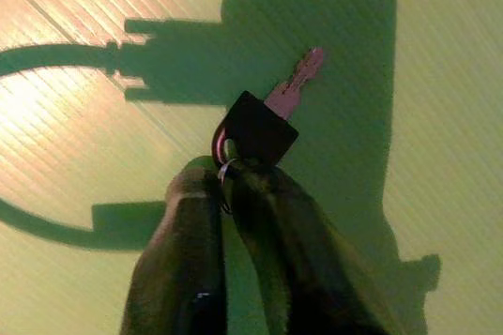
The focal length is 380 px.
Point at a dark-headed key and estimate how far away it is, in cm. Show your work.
Location: (262, 134)
Edge pixels: (238, 157), (318, 48)
Apparent size = √((318 - 238)² + (157 - 48)²) = 135 px
Real size ≈ 3.8 cm
Distance = focal length × real size / apparent size = 380 × 3.8 / 135 = 10.7 cm
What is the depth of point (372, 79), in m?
0.112
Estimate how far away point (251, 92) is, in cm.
10.7
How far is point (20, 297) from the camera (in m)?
0.116
